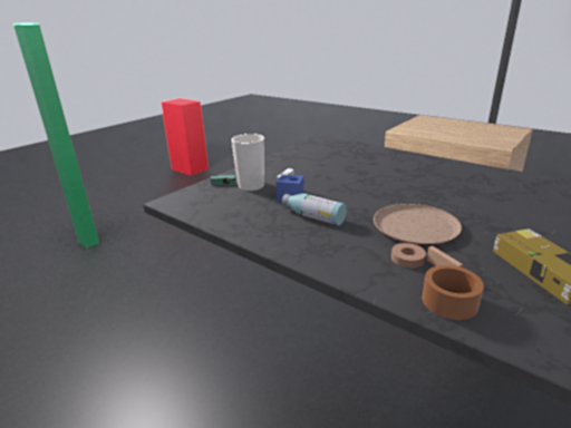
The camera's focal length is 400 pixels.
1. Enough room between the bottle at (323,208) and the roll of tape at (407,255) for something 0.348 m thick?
No
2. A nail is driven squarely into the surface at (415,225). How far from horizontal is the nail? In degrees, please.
About 90°
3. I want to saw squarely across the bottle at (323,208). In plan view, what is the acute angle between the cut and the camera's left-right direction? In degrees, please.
About 54°
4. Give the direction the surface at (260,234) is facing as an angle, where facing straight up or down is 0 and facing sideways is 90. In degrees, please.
About 0°
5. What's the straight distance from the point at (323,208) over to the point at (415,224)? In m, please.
About 0.230 m
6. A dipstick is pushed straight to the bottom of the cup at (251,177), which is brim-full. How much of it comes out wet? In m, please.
About 0.148 m
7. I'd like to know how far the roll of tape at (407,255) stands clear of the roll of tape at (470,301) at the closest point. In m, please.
About 0.068 m
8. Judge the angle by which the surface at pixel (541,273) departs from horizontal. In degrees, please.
About 90°
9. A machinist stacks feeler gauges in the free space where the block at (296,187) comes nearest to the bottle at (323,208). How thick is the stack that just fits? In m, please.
About 0.022 m
